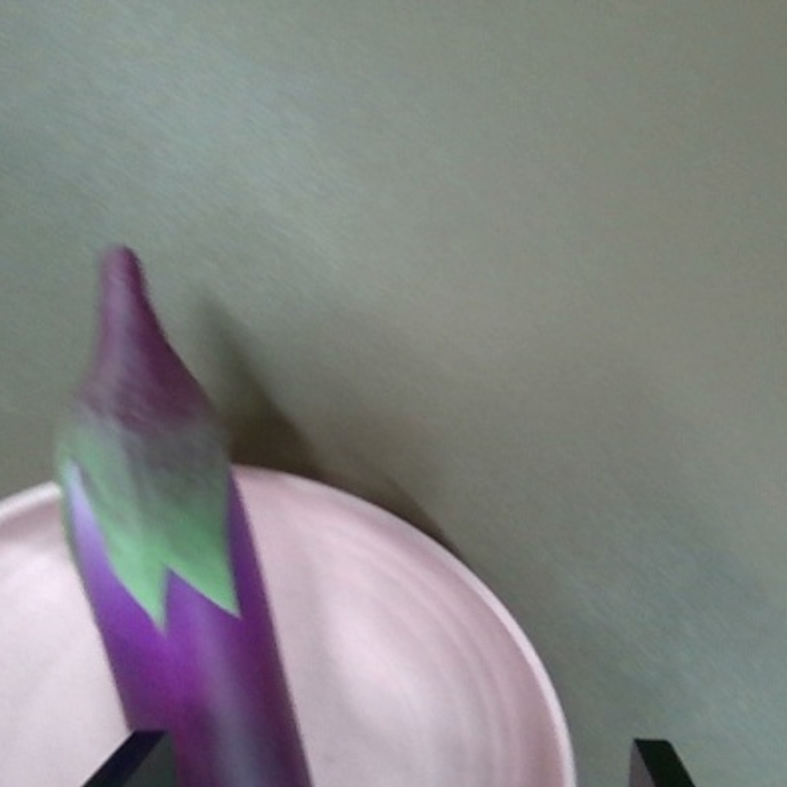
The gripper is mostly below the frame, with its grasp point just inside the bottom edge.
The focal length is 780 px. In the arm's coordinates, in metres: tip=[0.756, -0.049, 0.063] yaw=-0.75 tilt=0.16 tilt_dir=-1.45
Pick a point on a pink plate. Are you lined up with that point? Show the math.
Pink plate: pixel (427, 701)
Spot straight below the gripper: (389, 672)
Offset right in the image ≈ 0.011 m
Offset up in the image ≈ -0.010 m
Image right, in the arm's axes = (cos(yaw), sin(yaw)) = (cos(-0.75), sin(-0.75)) = (0.732, -0.682)
Image up, in the arm's axes = (-sin(yaw), cos(yaw)) = (0.682, 0.732)
Move = offset right * image right + offset up * image up = 0.011 * (0.732, -0.682) + (-0.010) * (0.682, 0.732) = (0.001, -0.015) m
Goal = tip + move = (0.756, -0.049) + (0.001, -0.015) = (0.757, -0.064) m
Distance to move = sqrt(0.001^2 + (-0.015)^2) = 0.015 m
Lined up (within 0.02 m)? 0.015 < 0.02, so yes
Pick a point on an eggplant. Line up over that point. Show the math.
Eggplant: pixel (205, 701)
Spot straight below the gripper: (389, 672)
Offset right in the image ≈ -0.040 m
Offset up in the image ≈ 0.018 m, ignoring height (the point only appears below the landing spot because of the viewpoint)
Image right, in the arm's axes = (cos(yaw), sin(yaw)) = (cos(-0.75), sin(-0.75)) = (0.732, -0.682)
Image up, in the arm's axes = (-sin(yaw), cos(yaw)) = (0.682, 0.732)
Move = offset right * image right + offset up * image up = -0.040 * (0.732, -0.682) + 0.018 * (0.682, 0.732) = (-0.017, 0.040) m
Goal = tip + move = (0.756, -0.049) + (-0.017, 0.040) = (0.739, -0.009) m
Distance to move = sqrt((-0.017)^2 + 0.040^2) = 0.043 m
Lined up before moving (within 0.02 m)? 0.043 >= 0.02, so no
